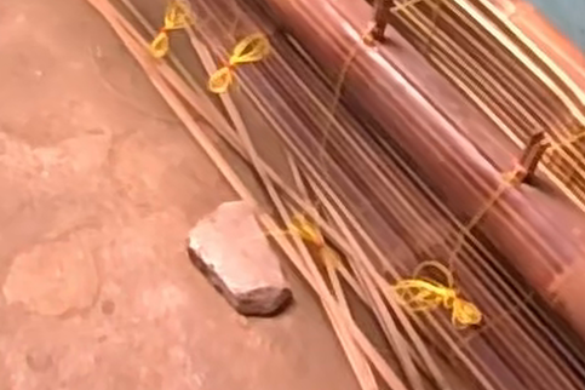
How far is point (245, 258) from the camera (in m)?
1.60
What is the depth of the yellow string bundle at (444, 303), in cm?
90.7
